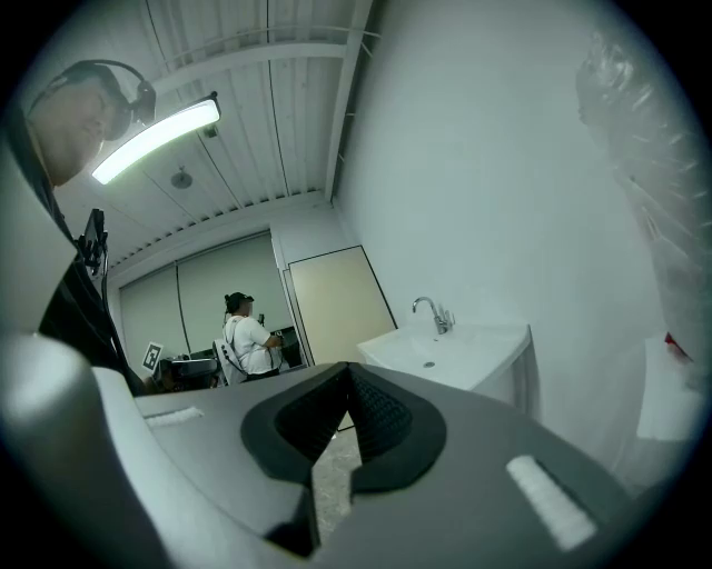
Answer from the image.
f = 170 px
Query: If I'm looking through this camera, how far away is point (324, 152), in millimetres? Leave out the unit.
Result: 1679
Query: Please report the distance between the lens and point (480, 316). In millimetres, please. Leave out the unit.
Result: 712
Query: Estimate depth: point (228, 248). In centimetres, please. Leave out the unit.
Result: 222.5
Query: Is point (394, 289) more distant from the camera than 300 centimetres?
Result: No
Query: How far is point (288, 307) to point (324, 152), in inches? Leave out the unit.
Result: 77.7
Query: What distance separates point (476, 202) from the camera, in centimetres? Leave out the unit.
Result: 57.4
